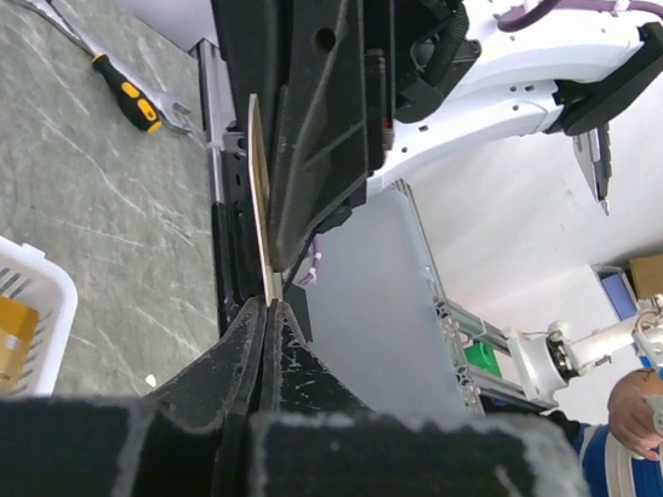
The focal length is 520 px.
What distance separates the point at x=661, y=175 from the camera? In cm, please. 171.7
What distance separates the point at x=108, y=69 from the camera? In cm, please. 48.1
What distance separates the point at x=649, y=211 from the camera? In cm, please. 197.1
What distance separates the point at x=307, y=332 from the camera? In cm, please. 57.4
